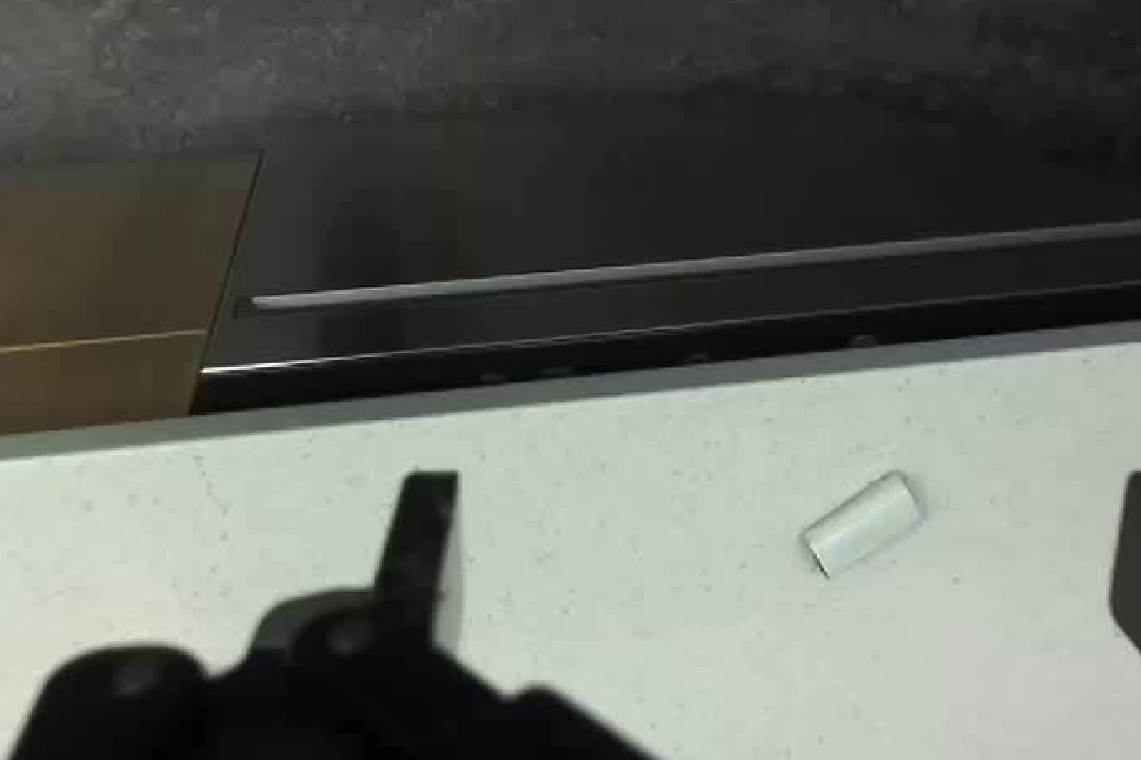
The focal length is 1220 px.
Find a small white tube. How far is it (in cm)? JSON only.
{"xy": [866, 523], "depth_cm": 55.9}
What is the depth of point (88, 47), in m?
1.230
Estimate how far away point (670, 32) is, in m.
1.319
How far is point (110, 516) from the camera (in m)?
0.510
